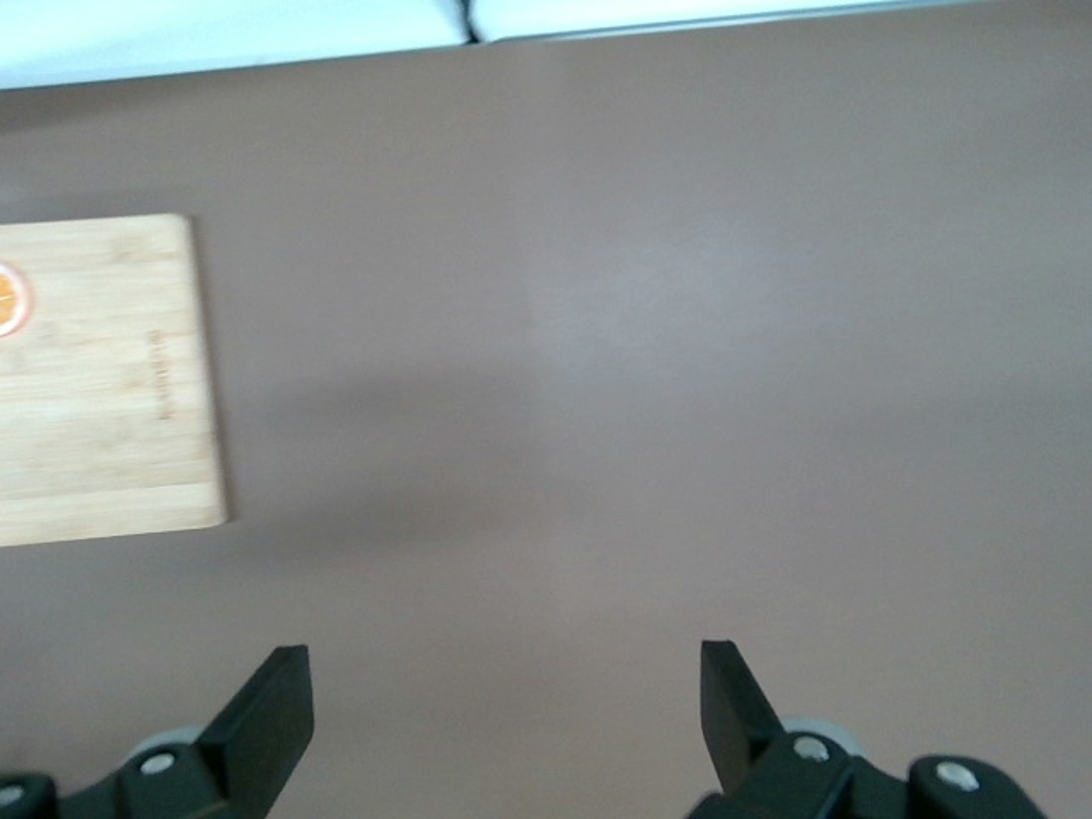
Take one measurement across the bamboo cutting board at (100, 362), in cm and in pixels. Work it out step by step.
Real size ≈ 24.0 cm
Endpoints: (90, 221), (113, 534)
Size in pixels = √((113 - 90)² + (534 - 221)²) = 314 px
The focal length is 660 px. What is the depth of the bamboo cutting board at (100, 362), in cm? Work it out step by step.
Depth = focal length × real size / size in pixels = 660 × 24.0 / 314 = 50.4 cm
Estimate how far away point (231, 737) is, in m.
0.11
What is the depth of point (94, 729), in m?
0.54
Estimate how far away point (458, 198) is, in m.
0.51
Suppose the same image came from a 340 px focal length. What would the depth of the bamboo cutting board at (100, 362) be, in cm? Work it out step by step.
Depth = focal length × real size / size in pixels = 340 × 24.0 / 314 = 26.0 cm
